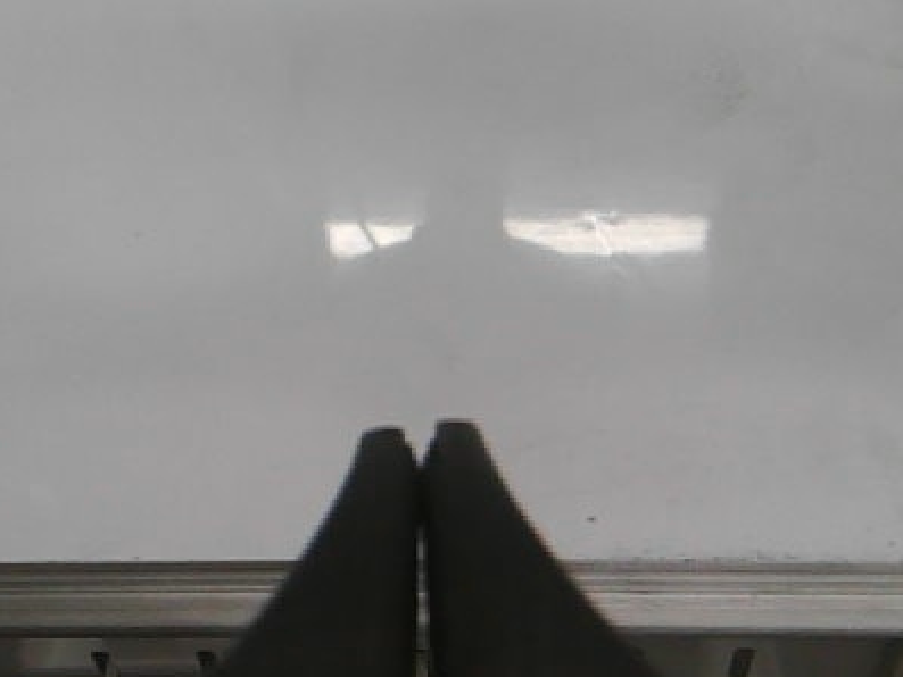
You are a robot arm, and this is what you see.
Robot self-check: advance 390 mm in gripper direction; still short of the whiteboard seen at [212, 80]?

No

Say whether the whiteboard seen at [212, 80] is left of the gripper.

Yes

